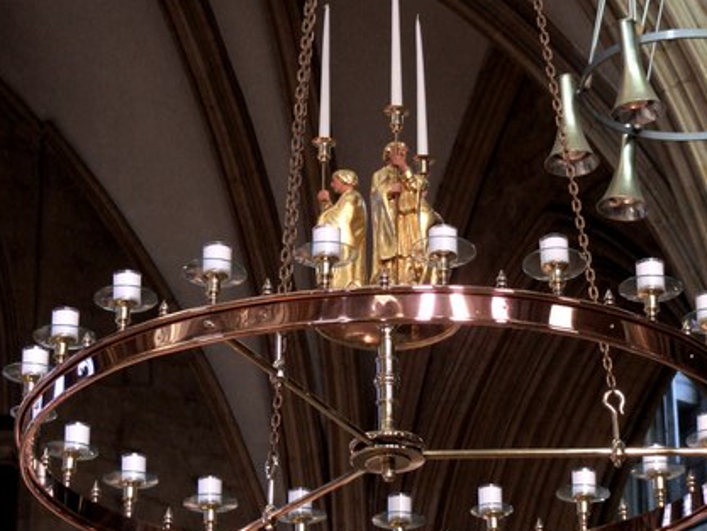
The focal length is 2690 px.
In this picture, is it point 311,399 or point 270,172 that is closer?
point 311,399

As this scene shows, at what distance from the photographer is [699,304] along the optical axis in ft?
29.5

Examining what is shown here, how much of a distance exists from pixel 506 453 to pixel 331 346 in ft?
23.0

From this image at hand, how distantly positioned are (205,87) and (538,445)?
11.7ft

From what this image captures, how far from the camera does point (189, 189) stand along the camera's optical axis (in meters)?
16.8

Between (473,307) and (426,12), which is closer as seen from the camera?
(473,307)

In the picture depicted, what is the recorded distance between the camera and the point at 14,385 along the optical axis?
16913 mm

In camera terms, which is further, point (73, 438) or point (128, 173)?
point (128, 173)

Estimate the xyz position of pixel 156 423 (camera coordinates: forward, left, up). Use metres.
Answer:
(17.49, 1.28, -1.02)

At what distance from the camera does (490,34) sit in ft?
47.8

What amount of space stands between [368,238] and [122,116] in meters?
2.35

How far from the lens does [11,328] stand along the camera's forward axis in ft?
55.7

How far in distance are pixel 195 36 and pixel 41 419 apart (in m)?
7.16

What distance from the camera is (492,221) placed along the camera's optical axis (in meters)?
16.6

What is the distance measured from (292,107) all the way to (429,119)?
912 mm

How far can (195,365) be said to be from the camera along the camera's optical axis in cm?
1735

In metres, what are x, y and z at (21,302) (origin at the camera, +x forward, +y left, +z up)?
(17.10, 2.11, -0.24)

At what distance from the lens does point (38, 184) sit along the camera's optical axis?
17482 millimetres

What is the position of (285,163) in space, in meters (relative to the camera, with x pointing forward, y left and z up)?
(16.34, 0.41, 0.62)

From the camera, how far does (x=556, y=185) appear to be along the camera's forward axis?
16.5 meters

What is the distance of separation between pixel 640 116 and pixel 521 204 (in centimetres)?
791
